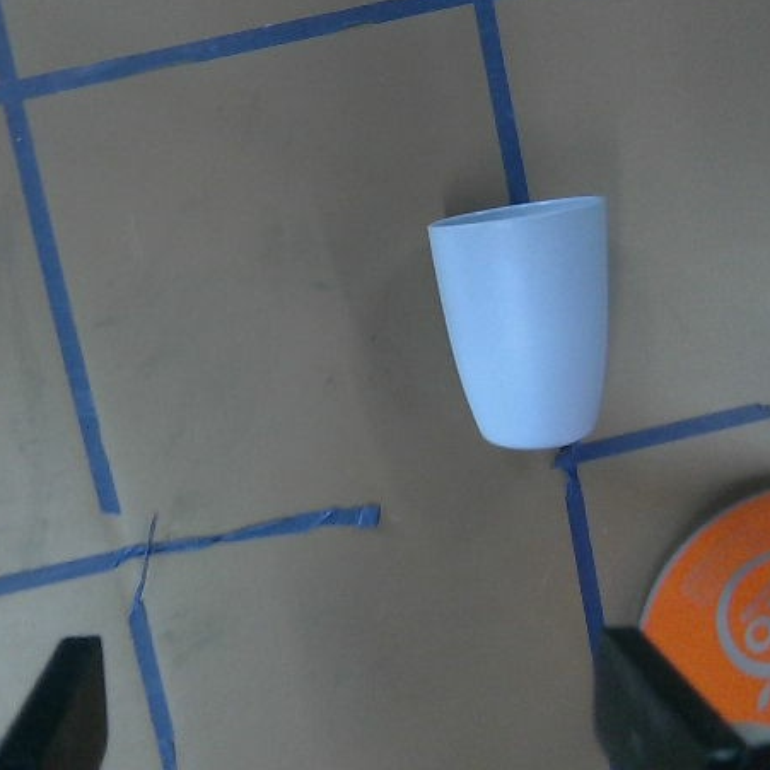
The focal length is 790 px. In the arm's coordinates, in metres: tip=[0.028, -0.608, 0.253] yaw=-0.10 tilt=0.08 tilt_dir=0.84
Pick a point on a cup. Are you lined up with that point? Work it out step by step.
Cup: at (523, 267)
Where the gripper would land: (290, 456)
Error right in the picture ≈ 0.096 m
Error up in the picture ≈ 0.089 m
Picture right, in the arm's axes = (cos(yaw), sin(yaw)) = (cos(-0.10), sin(-0.10)) = (0.995, -0.100)
Picture up, in the arm's axes = (-sin(yaw), cos(yaw)) = (0.100, 0.995)
Move = error right * picture right + error up * picture up = 0.096 * (0.995, -0.100) + 0.089 * (0.100, 0.995) = (0.104, 0.079) m
Goal = tip + move = (0.028, -0.608) + (0.104, 0.079) = (0.132, -0.529) m
Length of the move = sqrt(0.104^2 + 0.079^2) = 0.131 m
Lined up (within 0.02 m)? 0.131 >= 0.02, so no
